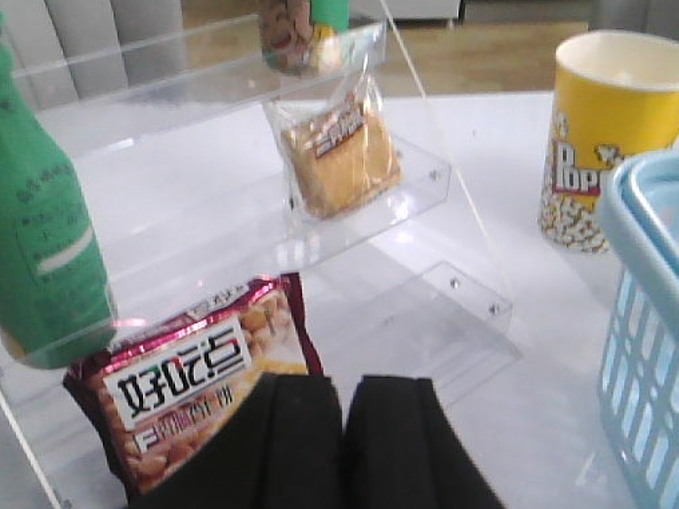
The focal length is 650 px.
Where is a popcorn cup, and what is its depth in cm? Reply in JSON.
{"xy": [627, 86], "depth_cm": 49.4}
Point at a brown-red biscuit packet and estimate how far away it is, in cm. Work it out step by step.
Pixel: (161, 390)
Opposite edges: (99, 433), (303, 322)
Size in the image = sqrt((303 - 99)^2 + (433 - 322)^2) = 232 px
Actual size ≈ 13.1 cm
Depth = focal length * actual size / size in the image = 650 * 13.1 / 232 = 36.7 cm
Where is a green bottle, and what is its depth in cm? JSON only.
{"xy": [8, 193], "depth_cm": 30.4}
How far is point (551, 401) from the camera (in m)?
0.481
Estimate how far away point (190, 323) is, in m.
0.368
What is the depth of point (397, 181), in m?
0.497
